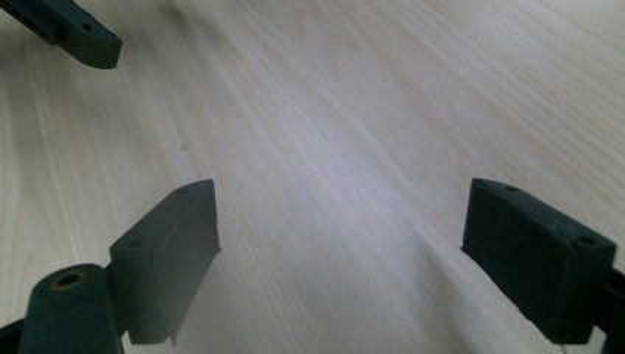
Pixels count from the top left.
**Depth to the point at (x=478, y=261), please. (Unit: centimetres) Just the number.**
9.2

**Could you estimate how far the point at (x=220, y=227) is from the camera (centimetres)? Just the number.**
14.0

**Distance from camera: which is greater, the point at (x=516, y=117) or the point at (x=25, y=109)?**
point at (x=25, y=109)

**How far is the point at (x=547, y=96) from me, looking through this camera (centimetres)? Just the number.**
15.6

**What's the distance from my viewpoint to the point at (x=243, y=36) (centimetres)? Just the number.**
20.1

